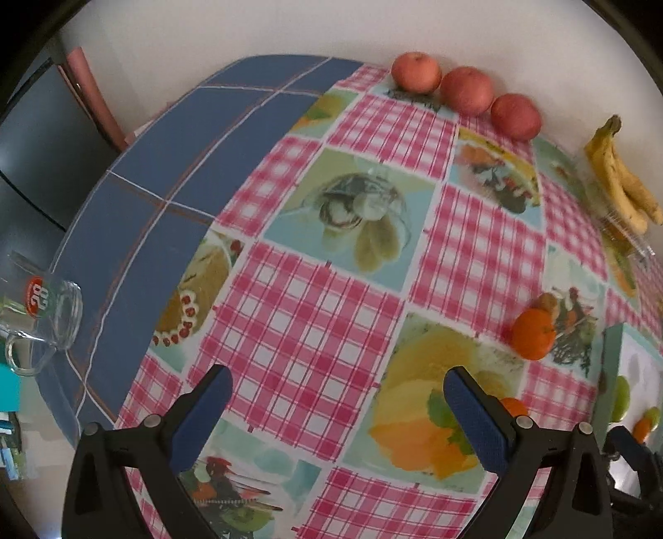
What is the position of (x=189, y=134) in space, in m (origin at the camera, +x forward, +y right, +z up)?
(0.250, -0.196, 0.211)

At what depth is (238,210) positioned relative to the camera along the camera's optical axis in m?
0.203

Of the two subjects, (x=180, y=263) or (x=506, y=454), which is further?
(x=180, y=263)

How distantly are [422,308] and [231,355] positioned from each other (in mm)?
140

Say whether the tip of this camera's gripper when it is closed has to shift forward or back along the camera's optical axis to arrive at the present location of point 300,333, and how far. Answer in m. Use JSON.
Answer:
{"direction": "forward", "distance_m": 0.040}

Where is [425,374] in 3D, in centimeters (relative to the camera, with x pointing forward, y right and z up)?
(16.1, 6.2, -5.7)

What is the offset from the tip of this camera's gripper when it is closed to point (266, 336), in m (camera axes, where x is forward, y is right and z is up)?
(0.040, -0.048, 0.004)

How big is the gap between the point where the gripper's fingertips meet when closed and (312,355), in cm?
4.0

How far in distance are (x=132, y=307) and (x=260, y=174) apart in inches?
6.81

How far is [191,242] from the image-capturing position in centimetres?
19.5

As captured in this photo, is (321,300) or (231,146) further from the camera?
(231,146)

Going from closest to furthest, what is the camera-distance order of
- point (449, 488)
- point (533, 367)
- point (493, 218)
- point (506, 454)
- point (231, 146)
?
1. point (506, 454)
2. point (449, 488)
3. point (533, 367)
4. point (493, 218)
5. point (231, 146)

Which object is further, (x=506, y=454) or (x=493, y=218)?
(x=493, y=218)

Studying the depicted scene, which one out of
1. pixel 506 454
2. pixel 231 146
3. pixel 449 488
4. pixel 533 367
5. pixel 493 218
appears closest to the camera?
pixel 506 454

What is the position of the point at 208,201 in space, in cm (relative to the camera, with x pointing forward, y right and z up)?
(20.8, -12.0, 8.5)

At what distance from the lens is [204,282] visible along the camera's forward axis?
0.601 feet

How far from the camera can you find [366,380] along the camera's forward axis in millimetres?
161

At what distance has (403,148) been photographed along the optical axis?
22.3cm

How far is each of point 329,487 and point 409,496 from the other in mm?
58

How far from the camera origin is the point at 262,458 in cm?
14.3

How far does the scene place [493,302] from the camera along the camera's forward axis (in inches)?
6.94

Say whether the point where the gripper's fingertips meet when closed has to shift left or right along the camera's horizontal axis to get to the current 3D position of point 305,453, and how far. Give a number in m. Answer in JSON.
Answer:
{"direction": "left", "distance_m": 0.020}

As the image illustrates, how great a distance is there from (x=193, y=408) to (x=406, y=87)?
40.6cm

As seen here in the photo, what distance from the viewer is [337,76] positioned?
285mm

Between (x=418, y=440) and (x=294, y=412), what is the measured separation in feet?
0.287

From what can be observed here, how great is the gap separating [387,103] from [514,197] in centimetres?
18.9

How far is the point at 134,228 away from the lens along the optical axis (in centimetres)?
20.4
